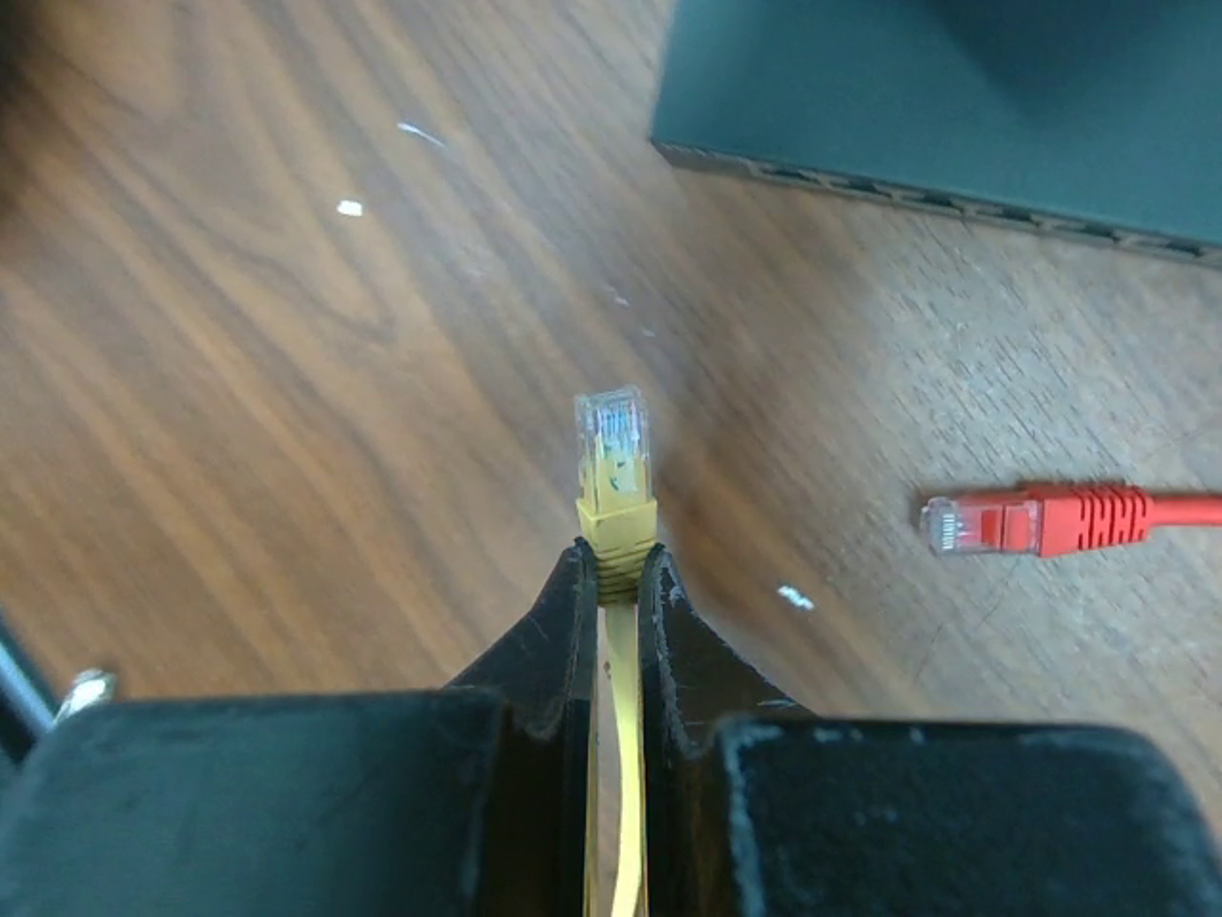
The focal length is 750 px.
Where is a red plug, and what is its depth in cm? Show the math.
Location: (1037, 520)
Edges: (1071, 488), (1073, 551)
Size in the image = √((1073 − 1071)² + (551 − 488)²) = 63 px
True size ≈ 1.3 cm
Depth = focal length × true size ÷ size in the image = 750 × 1.3 ÷ 63 = 15.5 cm
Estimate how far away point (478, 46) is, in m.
0.18
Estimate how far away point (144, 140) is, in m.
0.21
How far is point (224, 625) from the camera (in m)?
0.23
